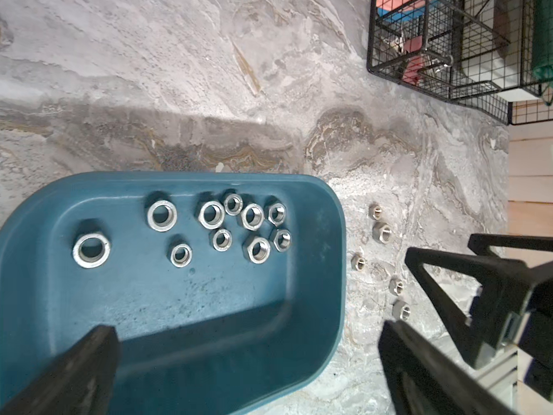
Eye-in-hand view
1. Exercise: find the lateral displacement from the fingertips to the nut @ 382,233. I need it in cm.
For the nut @ 382,233: 17.3 cm to the right.
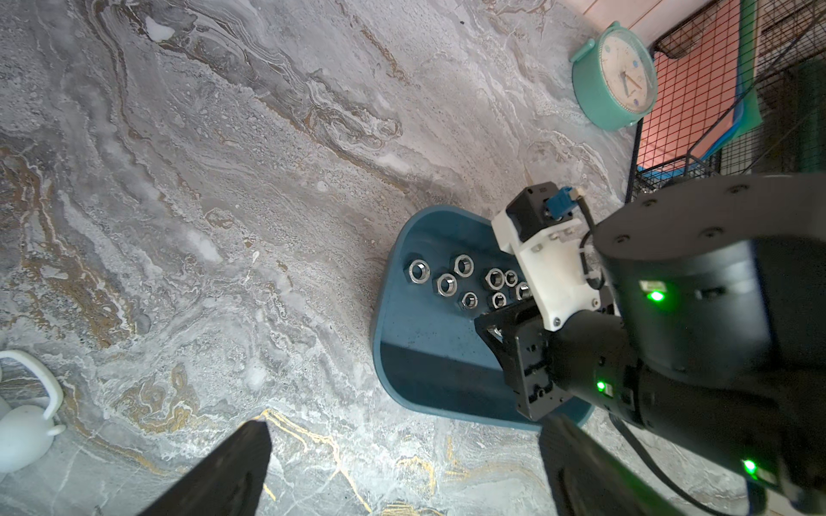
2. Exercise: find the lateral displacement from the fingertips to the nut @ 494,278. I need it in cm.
For the nut @ 494,278: 10.4 cm to the right.
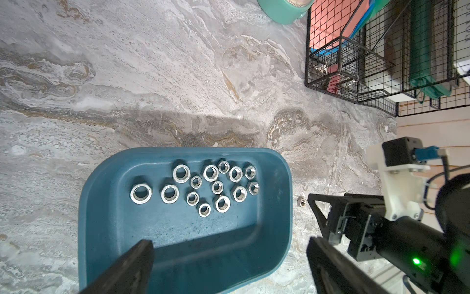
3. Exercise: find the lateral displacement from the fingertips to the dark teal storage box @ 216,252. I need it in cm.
For the dark teal storage box @ 216,252: 2.2 cm to the left.
